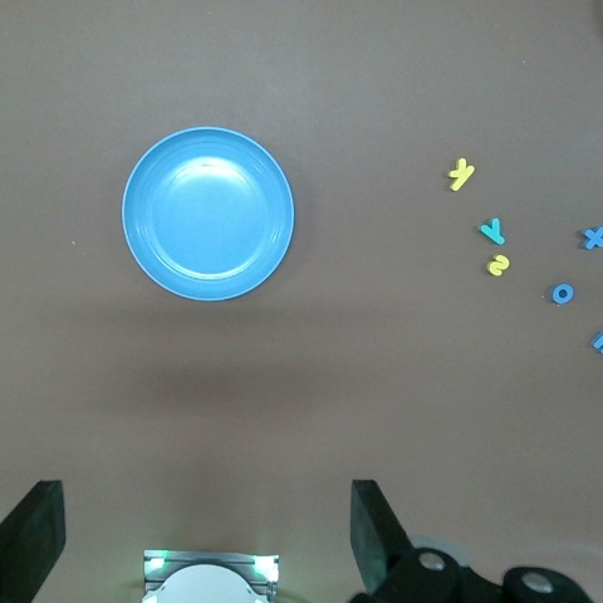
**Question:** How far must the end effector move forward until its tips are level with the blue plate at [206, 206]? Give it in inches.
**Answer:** 16.6 in or so.

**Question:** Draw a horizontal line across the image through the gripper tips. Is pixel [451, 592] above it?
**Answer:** No.

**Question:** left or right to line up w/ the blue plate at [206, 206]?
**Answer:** Looks like left.

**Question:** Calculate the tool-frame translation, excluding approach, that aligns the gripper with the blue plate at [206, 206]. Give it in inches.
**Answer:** Move the gripper 1.2 in to the left and 5.7 in up.

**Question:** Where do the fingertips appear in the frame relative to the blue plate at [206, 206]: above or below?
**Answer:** In the frame, the fingertips are below the blue plate at [206, 206].

